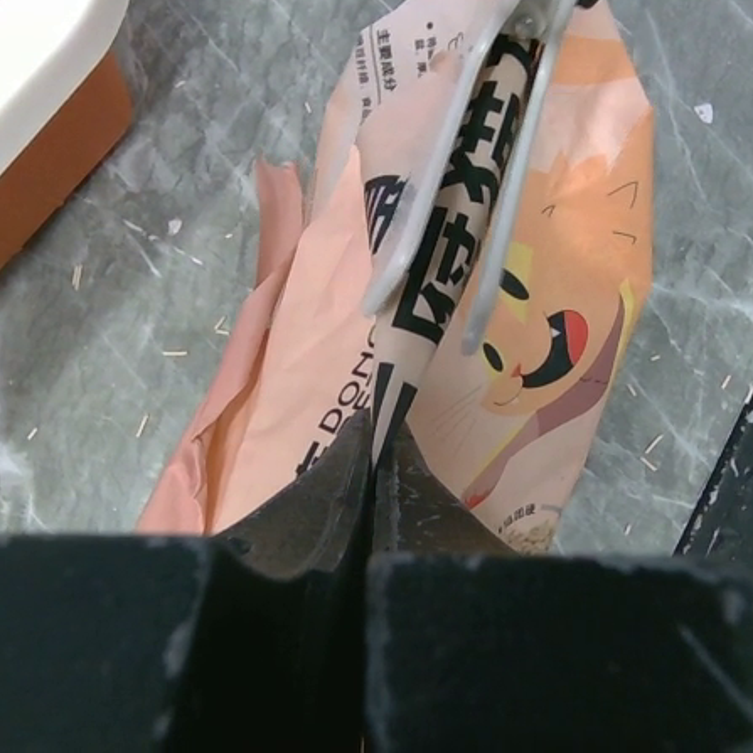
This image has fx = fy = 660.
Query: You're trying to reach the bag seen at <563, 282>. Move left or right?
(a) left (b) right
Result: b
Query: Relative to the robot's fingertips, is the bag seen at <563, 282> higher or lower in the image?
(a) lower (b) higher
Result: b
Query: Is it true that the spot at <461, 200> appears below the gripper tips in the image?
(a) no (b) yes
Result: a
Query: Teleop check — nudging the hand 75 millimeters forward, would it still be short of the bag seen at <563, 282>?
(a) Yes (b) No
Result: b
